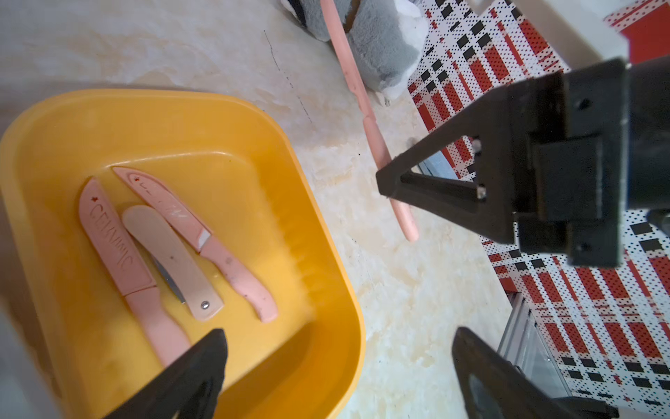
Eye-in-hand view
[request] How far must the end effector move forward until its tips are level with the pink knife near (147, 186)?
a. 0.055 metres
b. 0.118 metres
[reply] b.
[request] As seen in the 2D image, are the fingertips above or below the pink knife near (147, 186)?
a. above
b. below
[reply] b.
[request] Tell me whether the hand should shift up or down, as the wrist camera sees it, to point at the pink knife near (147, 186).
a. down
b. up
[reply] b.
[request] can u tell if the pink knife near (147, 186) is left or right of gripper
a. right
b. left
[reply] b.
